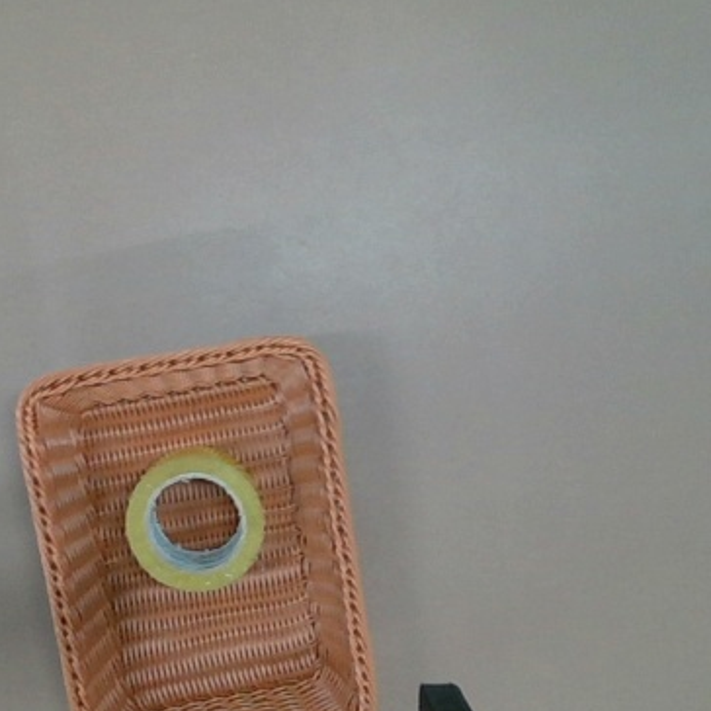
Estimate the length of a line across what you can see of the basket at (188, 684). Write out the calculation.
Actual span ≈ 24.5 cm
Opposite edges: (47, 587), (352, 536)
Apparent span = √((352 − 47)² + (587 − 536)²) = 309 px
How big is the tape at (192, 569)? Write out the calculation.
Actual span ≈ 11.2 cm
Opposite edges: (146, 570), (245, 472)
Apparent span = √((245 − 146)² + (570 − 472)²) = 139 px
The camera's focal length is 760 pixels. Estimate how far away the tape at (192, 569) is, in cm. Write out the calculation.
Depth = focal length × actual span ÷ apparent span = 760 × 11.2 ÷ 139 = 61.2 cm
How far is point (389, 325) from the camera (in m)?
0.633
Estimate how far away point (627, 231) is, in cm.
62.5
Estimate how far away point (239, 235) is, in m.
0.622
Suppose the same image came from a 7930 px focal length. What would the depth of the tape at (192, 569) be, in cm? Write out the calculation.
Depth = focal length × actual span ÷ apparent span = 7930 × 11.2 ÷ 139 = 639.0 cm
